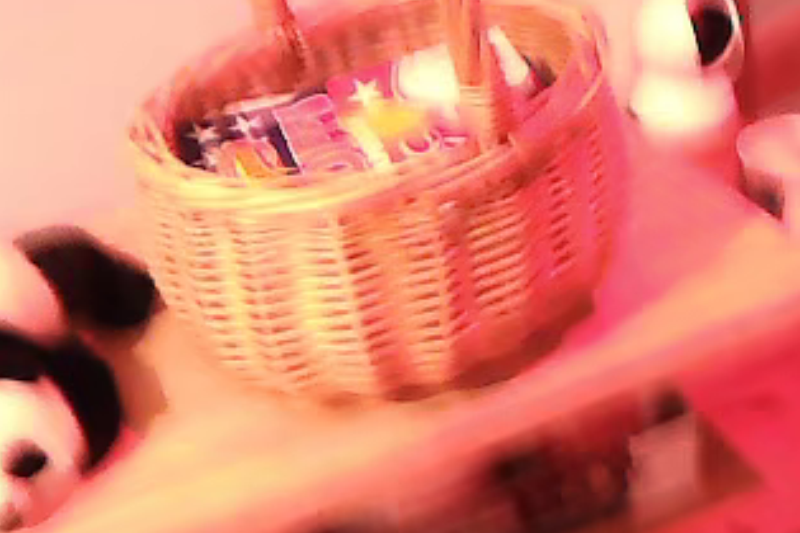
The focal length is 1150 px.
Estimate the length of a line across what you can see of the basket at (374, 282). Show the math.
Real size ≈ 19.4 cm
Edges: (209, 51), (627, 150)
Apparent size = √((627 - 209)² + (150 - 51)²) = 430 px
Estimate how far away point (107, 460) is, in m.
0.49
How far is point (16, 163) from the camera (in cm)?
72.8
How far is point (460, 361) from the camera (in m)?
0.48
